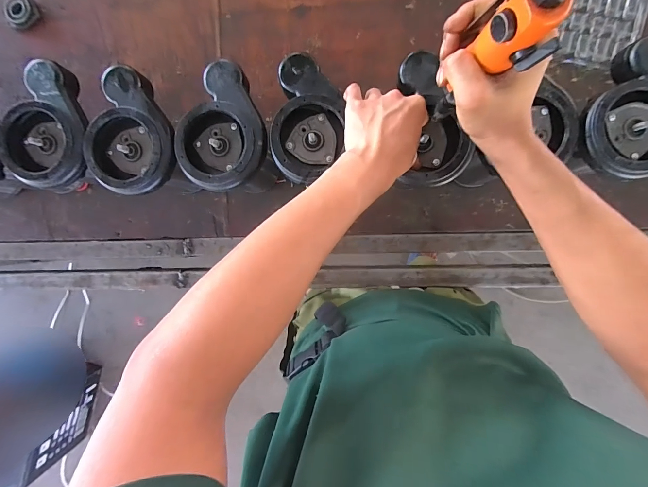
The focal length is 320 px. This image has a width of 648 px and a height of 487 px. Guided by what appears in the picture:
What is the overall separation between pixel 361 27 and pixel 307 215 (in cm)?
50.9

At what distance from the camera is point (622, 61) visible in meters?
0.39

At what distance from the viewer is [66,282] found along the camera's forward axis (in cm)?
63.2

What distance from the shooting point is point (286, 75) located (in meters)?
0.41

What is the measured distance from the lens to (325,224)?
259 mm

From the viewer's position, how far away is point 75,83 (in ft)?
1.52

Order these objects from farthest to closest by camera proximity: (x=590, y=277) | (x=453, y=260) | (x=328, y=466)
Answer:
1. (x=453, y=260)
2. (x=590, y=277)
3. (x=328, y=466)

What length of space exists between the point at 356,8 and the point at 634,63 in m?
0.43

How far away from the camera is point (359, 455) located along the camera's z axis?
220mm

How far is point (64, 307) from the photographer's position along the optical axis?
4.865 ft

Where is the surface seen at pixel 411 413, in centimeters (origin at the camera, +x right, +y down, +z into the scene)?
(6.8, 13.1, 24.6)

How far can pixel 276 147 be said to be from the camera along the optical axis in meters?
0.41

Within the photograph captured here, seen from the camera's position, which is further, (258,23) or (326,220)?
(258,23)

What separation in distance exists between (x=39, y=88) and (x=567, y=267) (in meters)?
0.68

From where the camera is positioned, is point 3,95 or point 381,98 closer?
point 381,98

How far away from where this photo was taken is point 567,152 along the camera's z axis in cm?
39.3

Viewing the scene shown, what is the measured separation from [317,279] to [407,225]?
0.20 meters

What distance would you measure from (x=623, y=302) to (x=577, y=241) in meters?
0.06

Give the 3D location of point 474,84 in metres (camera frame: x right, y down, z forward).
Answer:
(0.121, -0.128, 0.251)

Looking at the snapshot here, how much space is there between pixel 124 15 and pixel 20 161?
1.212 ft

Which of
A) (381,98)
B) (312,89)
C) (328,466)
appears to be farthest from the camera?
(312,89)

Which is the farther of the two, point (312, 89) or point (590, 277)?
point (312, 89)

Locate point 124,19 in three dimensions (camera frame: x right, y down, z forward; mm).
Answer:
(-392, -443, 616)
